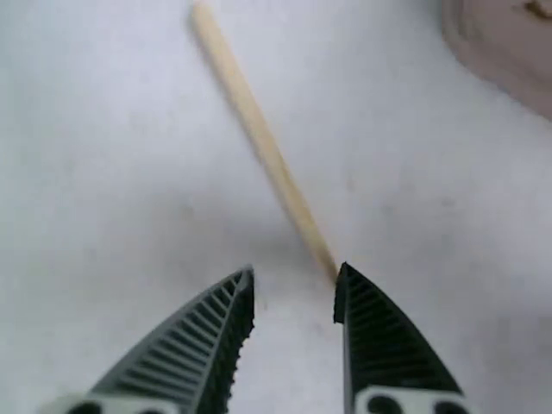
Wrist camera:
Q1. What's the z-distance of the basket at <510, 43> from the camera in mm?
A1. 111

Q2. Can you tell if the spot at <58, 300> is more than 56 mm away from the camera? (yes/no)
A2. yes

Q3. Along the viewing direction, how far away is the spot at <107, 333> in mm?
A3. 142

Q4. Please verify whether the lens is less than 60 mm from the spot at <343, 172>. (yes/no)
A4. no

